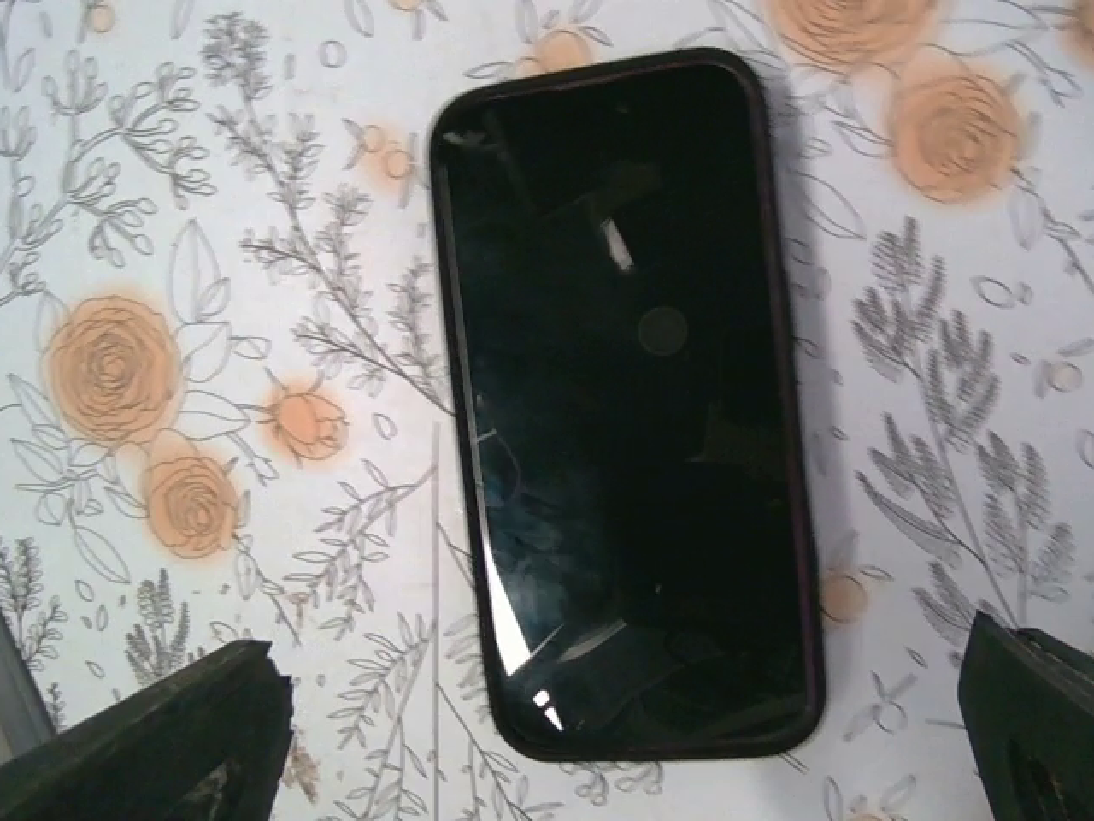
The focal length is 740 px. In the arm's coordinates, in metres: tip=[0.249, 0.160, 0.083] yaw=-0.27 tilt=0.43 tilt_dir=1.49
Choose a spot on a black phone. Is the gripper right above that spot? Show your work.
Black phone: at (633, 392)
Spot straight below the gripper: (670, 564)
Error right in the picture ≈ -0.008 m
Error up in the picture ≈ 0.038 m
Picture right, in the arm's axes = (cos(yaw), sin(yaw)) = (cos(-0.27), sin(-0.27)) = (0.964, -0.267)
Picture up, in the arm's axes = (-sin(yaw), cos(yaw)) = (0.267, 0.964)
Move = error right · picture right + error up · picture up = -0.008 · (0.964, -0.267) + 0.038 · (0.267, 0.964) = (0.002, 0.039) m
Target = tip + move = (0.249, 0.160) + (0.002, 0.039) = (0.251, 0.199) m
Length of the move = √(0.002² + 0.039²) = 0.039 m
Lined up (within 0.02 m)? 0.039 ≥ 0.02, so no
